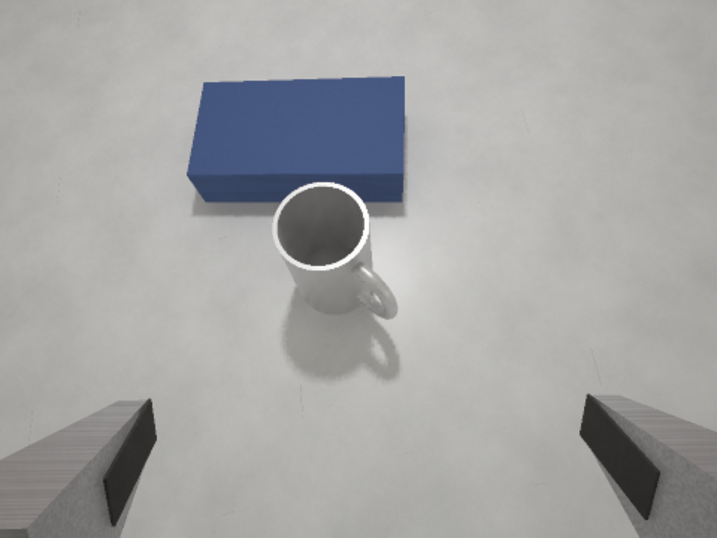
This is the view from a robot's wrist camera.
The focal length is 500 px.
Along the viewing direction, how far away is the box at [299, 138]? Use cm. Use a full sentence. The camera sees the box at [299, 138] at a depth of 42.6 cm.
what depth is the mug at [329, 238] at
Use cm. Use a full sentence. In this image, the depth of the mug at [329, 238] is roughly 42.4 cm.
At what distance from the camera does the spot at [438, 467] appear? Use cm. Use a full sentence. The spot at [438, 467] appears at a camera distance of 37.5 cm.
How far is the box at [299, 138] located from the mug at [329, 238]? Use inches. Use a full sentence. The direct distance between the box at [299, 138] and the mug at [329, 238] works out to 3.5 in.
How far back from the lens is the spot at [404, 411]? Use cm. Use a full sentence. The z-distance from the camera to the spot at [404, 411] is 39.0 cm.
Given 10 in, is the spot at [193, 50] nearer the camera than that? nope
